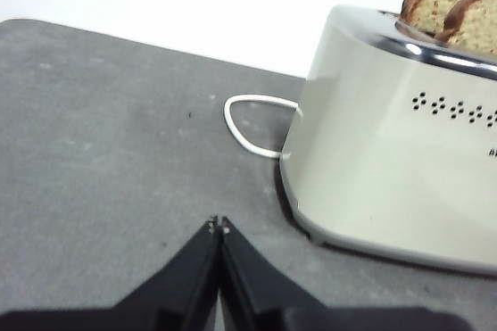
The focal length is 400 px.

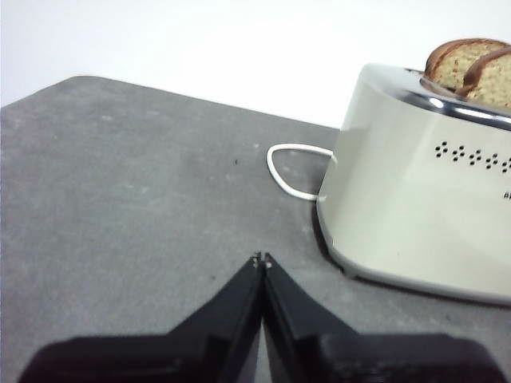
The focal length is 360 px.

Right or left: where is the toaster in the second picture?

right

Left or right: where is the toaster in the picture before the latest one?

right

